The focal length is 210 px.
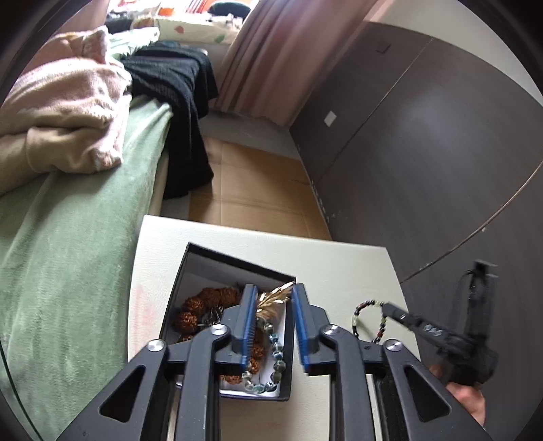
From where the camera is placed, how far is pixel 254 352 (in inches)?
6.37

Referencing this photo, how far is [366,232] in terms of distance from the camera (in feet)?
2.80

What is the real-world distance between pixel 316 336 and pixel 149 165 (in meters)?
0.34

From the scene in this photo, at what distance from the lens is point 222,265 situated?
0.18 m

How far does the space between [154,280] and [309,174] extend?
123.5 centimetres

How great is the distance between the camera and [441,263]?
1.736 feet

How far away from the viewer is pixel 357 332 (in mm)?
260

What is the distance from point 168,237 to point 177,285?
0.09 meters

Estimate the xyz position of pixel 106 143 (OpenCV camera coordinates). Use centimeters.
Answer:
(-24.3, -13.5, 20.9)

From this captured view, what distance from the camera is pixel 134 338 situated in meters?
0.14

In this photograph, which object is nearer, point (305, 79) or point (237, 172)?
point (237, 172)

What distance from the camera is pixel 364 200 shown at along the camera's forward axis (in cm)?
87.4

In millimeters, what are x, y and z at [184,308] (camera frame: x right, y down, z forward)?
(-74, 61, 156)

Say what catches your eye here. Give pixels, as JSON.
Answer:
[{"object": "box", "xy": [185, 271]}]

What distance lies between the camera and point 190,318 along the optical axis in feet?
0.50

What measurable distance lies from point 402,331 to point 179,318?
0.36 metres

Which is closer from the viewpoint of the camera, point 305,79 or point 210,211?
point 210,211

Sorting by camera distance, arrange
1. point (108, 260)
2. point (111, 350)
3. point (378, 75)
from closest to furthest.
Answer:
point (111, 350) → point (108, 260) → point (378, 75)
